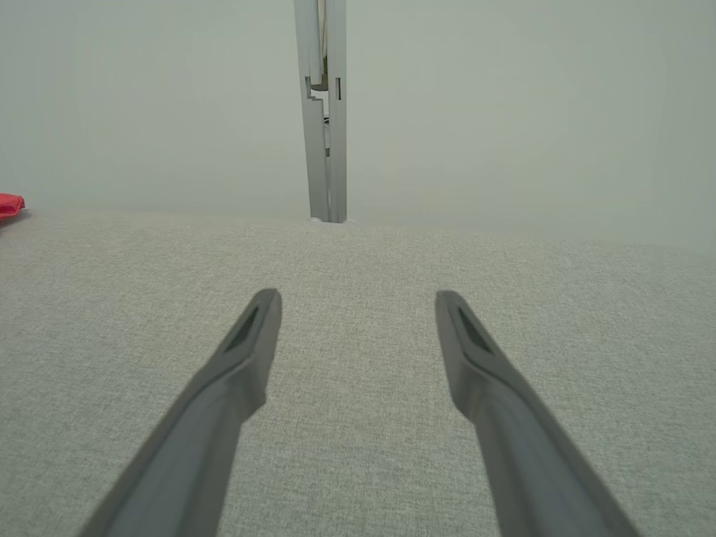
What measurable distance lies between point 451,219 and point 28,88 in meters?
0.864

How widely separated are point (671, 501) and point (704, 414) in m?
0.075

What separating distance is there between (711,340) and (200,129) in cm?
78.2

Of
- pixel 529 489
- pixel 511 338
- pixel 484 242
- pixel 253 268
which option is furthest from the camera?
pixel 484 242

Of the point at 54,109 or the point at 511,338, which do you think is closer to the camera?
the point at 511,338

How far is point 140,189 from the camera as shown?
804 mm

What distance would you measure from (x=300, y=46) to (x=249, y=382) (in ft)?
2.264

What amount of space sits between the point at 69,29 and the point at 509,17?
75.2cm

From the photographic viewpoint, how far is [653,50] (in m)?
0.592

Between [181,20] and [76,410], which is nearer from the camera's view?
[76,410]

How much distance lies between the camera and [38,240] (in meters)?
0.422

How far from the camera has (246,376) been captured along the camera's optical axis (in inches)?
3.15

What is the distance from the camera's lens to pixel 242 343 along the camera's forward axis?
86mm

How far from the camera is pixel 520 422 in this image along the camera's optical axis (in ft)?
0.227

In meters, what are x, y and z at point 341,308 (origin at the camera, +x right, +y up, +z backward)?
(-0.013, -0.032, -0.311)

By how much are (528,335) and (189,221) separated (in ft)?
1.318

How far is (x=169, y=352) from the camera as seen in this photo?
0.880 ft

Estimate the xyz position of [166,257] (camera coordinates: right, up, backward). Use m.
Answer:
(-0.192, 0.011, -0.383)

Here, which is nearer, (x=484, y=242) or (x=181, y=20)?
(x=484, y=242)

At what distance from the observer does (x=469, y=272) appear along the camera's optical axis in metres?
0.365

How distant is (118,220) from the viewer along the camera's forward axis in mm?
477

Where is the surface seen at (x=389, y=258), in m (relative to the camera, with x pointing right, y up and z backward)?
(0.031, 0.010, -0.384)

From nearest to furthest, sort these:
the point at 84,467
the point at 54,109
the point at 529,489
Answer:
the point at 529,489
the point at 84,467
the point at 54,109
